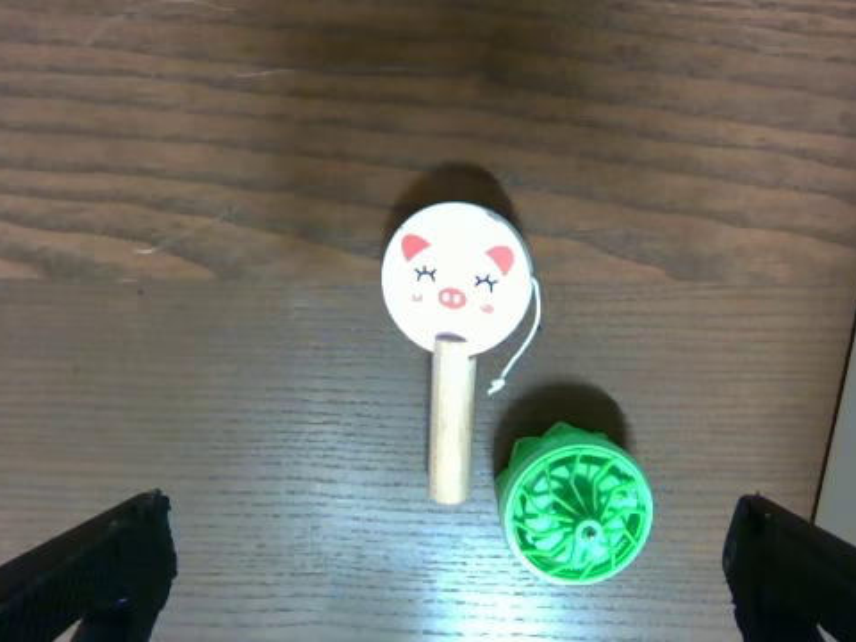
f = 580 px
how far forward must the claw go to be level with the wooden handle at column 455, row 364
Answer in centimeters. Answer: 9.5
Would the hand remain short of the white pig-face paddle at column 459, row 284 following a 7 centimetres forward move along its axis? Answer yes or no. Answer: yes
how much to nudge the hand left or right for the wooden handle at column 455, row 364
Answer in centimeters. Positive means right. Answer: +0.5
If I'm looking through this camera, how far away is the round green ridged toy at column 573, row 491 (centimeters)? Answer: 19.0
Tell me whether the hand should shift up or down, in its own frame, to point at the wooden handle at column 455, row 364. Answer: down
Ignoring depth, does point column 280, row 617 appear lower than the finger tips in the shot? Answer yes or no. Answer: yes
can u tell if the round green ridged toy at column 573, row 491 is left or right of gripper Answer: right
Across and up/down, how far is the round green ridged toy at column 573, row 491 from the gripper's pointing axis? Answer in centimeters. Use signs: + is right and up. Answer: +4.4, -6.2
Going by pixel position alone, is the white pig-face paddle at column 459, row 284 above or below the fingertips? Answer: above
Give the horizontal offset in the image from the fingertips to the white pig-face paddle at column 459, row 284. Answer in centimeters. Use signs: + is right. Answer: +0.6
